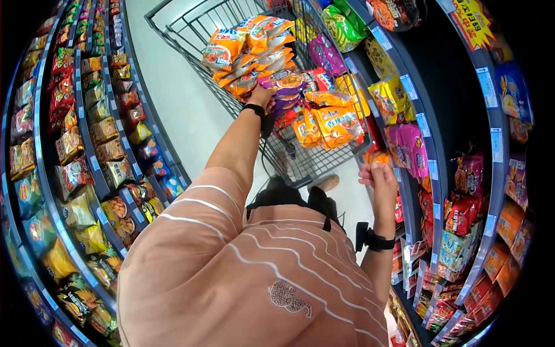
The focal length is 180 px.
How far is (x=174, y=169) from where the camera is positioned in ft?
4.028

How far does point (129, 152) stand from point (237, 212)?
3.464 ft

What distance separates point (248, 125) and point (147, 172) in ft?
3.600

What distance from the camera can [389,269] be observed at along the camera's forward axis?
27.8cm

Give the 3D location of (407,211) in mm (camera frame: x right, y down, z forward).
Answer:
(794, 228, 758)

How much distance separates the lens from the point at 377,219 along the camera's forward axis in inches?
13.04

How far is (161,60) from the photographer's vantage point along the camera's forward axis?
3.355 feet

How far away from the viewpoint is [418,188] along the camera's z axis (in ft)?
2.372

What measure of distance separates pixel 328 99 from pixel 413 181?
0.681m

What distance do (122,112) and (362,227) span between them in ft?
5.081

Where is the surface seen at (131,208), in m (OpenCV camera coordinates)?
(-0.738, 0.200, 0.741)

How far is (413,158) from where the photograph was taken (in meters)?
0.483

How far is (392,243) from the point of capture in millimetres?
297

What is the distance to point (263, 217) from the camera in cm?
40.2

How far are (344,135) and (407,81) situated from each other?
0.957 feet

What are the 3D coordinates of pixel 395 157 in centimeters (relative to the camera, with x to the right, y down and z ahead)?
(57.1, -6.1, 64.3)

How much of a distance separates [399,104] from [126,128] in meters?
1.630

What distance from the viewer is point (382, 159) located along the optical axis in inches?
29.94
